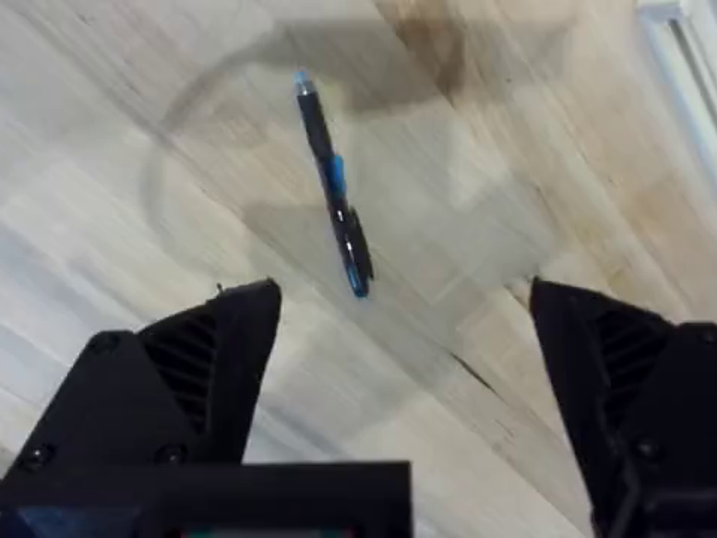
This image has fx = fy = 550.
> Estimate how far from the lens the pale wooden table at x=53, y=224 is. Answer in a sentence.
Looking through the camera, the pale wooden table at x=53, y=224 is about 31.7 cm away.
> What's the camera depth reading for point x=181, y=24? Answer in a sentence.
Looking through the camera, point x=181, y=24 is about 28.2 cm away.
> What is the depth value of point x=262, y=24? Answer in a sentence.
Point x=262, y=24 is at a depth of 28.5 cm.
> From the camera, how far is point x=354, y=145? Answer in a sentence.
Point x=354, y=145 lies at roughly 31.6 cm from the camera.
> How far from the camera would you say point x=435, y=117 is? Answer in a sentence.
The distance from the camera to point x=435, y=117 is 31.3 cm.
